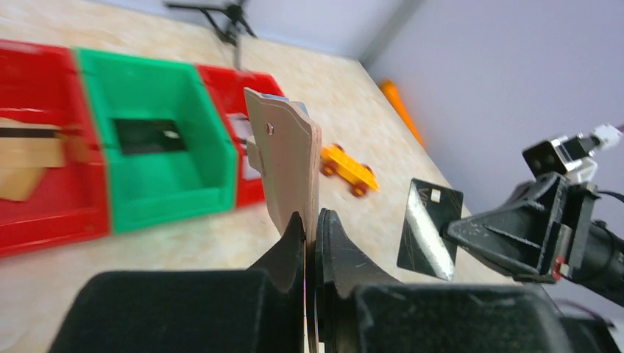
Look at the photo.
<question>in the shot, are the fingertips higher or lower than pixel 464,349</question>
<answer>Higher</answer>
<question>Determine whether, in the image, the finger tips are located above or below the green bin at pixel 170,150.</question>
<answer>Below</answer>
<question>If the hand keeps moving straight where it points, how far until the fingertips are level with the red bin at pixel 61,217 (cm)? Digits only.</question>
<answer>5.3</answer>
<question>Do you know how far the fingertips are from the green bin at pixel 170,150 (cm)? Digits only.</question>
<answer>30.5</answer>
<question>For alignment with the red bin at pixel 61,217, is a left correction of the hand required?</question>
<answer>Yep</answer>
